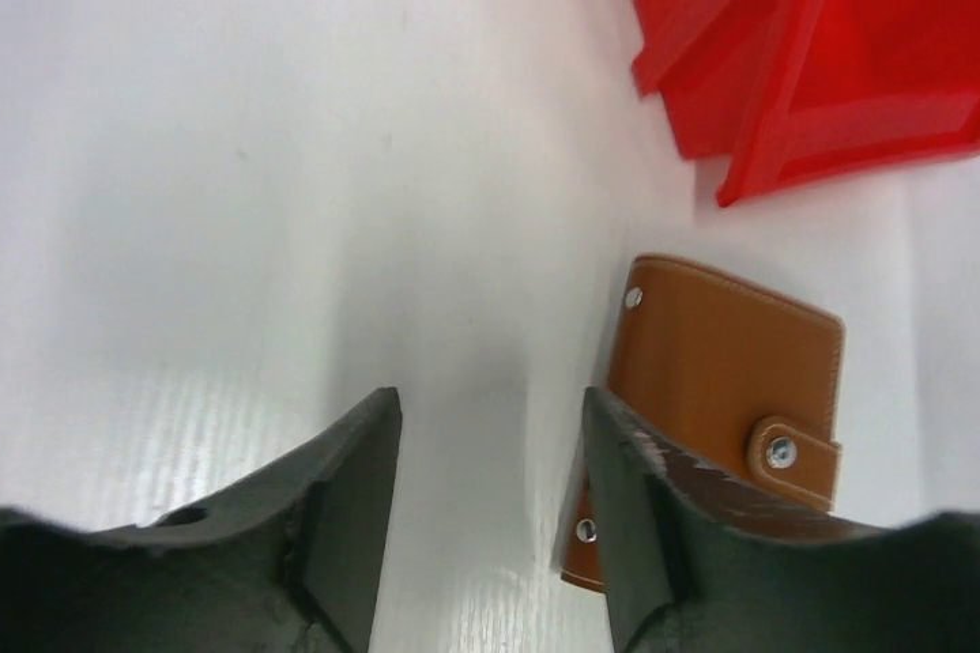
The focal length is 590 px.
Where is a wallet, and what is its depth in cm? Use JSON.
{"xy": [730, 374], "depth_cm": 18.3}
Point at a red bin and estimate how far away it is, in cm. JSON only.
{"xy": [852, 95], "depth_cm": 17.5}
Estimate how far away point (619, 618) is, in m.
0.102
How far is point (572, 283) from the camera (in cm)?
19.3
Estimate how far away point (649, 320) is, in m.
0.182
